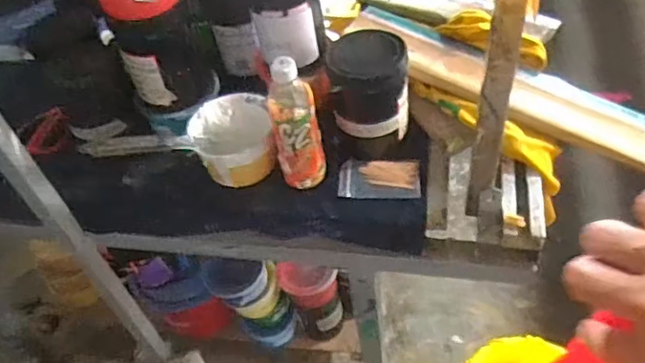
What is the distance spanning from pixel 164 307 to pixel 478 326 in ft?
2.51

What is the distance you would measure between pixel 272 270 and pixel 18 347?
0.62 meters

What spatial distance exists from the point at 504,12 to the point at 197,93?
0.49 meters

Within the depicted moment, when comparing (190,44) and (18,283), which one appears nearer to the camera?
(190,44)

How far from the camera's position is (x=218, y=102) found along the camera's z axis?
0.89 meters

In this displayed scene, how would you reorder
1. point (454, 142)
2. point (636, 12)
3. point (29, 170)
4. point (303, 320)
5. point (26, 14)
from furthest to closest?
1. point (636, 12)
2. point (303, 320)
3. point (26, 14)
4. point (454, 142)
5. point (29, 170)

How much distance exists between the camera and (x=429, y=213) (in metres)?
0.81

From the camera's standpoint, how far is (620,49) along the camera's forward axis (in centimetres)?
206.9

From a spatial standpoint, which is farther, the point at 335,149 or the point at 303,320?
the point at 303,320

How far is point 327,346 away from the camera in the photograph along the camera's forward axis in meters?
1.42

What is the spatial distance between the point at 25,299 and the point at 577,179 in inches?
57.00

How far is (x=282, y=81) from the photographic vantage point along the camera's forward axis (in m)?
0.73

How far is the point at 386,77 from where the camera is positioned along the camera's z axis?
0.80 m

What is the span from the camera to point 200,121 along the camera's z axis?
34.66 inches

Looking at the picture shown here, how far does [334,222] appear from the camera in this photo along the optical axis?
837 mm

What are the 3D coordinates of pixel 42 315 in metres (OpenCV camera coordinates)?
(-0.690, 0.330, 1.483)

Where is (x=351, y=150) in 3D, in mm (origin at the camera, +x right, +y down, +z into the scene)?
(45, -48, 923)

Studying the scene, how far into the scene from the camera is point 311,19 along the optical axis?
837 mm

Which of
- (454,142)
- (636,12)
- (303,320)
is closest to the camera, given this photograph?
(454,142)

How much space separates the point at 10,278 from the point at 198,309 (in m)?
0.44

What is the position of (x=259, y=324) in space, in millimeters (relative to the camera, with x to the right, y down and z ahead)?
(-140, 315, 1330)

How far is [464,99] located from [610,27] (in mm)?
1535
